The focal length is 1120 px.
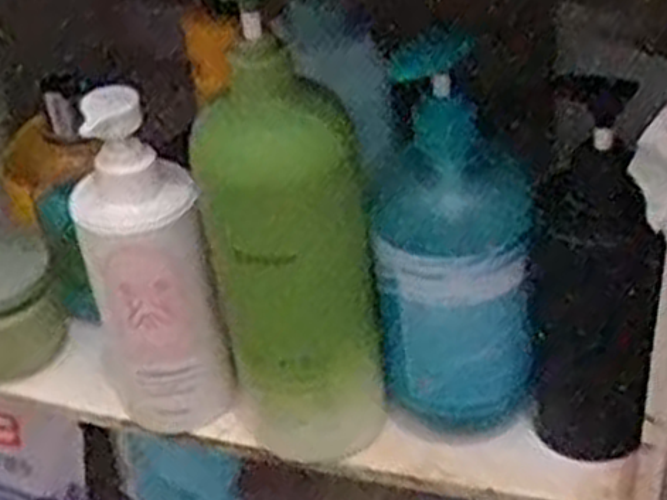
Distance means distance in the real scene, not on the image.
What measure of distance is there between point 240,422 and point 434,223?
0.579 ft

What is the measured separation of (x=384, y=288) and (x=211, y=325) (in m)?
0.10

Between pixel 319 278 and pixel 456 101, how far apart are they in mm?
114

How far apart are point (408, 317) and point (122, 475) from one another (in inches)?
16.38

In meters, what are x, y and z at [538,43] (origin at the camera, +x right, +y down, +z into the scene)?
(0.096, -0.096, 0.526)

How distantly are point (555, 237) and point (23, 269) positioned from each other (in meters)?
0.32

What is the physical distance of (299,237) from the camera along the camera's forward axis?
1.867 ft

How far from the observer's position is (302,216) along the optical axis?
1.852ft

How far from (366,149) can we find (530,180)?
0.08 m

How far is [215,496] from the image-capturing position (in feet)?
2.98

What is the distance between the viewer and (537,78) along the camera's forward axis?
0.53 metres

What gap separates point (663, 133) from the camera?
0.46m

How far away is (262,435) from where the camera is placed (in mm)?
644

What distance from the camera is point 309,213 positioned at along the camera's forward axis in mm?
564

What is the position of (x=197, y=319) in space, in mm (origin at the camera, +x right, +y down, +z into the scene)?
(-74, 38, 610)

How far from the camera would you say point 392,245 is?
0.56 m

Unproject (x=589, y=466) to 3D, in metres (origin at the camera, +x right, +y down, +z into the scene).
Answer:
(0.143, 0.121, 0.611)

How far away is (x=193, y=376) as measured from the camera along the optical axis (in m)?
0.63
